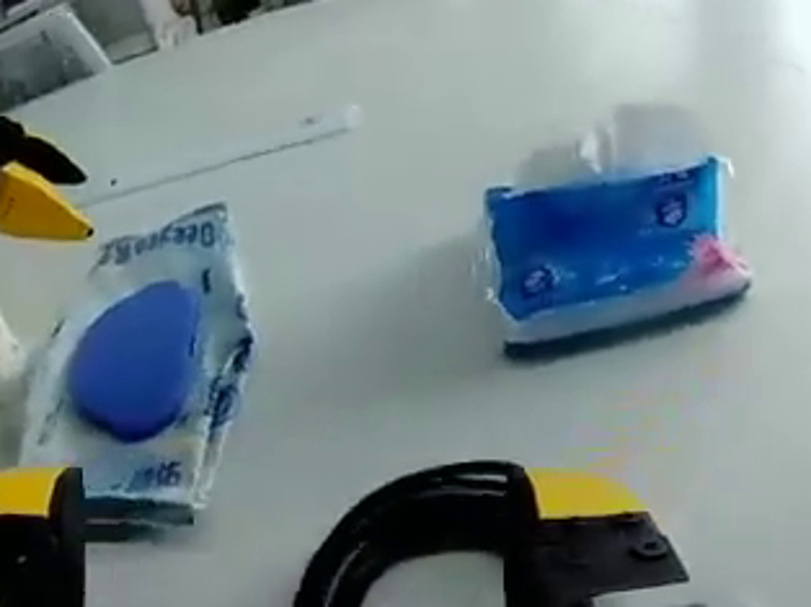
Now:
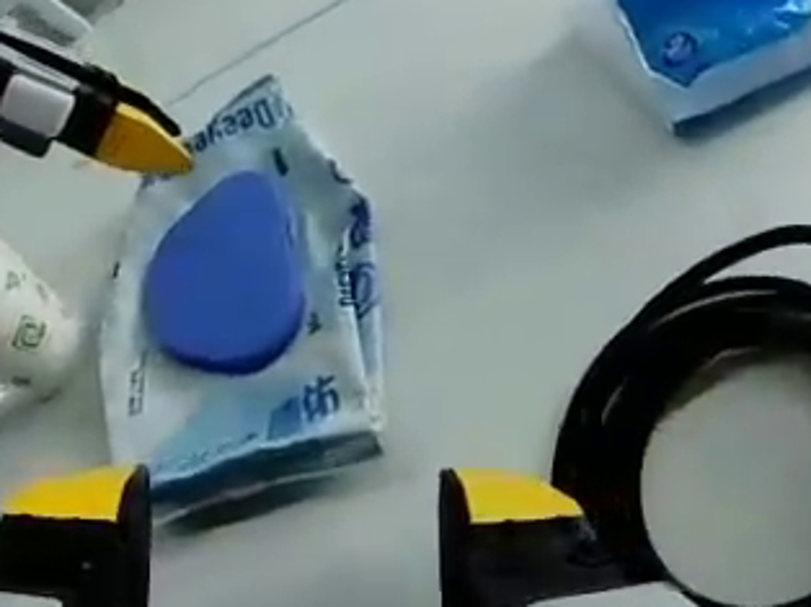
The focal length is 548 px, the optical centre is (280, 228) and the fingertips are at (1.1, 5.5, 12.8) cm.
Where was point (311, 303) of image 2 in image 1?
[187, 404]
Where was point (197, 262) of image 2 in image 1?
[117, 344]
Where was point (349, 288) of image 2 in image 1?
[215, 402]
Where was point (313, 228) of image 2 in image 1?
[211, 347]
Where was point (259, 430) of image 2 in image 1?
[123, 482]
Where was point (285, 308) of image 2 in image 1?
[168, 402]
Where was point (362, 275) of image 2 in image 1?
[227, 395]
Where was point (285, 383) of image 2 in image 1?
[149, 456]
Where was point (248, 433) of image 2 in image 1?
[115, 482]
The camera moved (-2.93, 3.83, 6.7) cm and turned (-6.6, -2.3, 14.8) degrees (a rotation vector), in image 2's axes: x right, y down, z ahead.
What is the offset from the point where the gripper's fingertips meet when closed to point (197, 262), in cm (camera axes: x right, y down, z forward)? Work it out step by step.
Same point in image 1: (117, 344)
Lens distortion: too large to triangulate
Estimated depth ≈ 26.4 cm
Right of the camera = (x - centre x) * depth / focal length = (197 - 280) * 26.4 / 548 = -4.0 cm
Down from the camera = (y - centre y) * depth / focal length = (262 - 228) * 26.4 / 548 = 1.6 cm
From the fingertips = (right, down, depth) - fingertips = (-4.0, 1.6, 26.4) - (1.1, 5.5, 12.8) = (-5.1, -3.9, 13.6) cm
If I closed now, would that point be between the fingertips? no
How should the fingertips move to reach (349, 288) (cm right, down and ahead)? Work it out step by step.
Same point in image 1: (215, 402)
Lens distortion: small
With the camera's turn undone = (215, 402) rotated by (6.6, 2.3, -14.8) degrees = (276, 343)
Shift in x = 276 - 349 = -73 px
Pixels from centre = 276 - 280 = -4 px
Depth = (focal length * move right - pixels from centre * move ahead) / shift = (548 * (-2.93) - (-4) * 6.7) / (-73) = (-1605.64 - (-26.8)) / (-73) = -1578.84 / (-73) = 21.6 cm
Right of the camera = (x - centre x) * depth / focal length = (349 - 280) * 21.6 / 548 = 2.7 cm
Down from the camera = (y - centre y) * depth / focal length = (288 - 228) * 21.6 / 548 = 2.4 cm
From the fingertips = (right, down, depth) - fingertips = (2.7, 2.4, 21.6) - (1.1, 5.5, 12.8) = (1.6, -3.1, 8.8) cm
If I closed now, would that point be between the fingertips? no
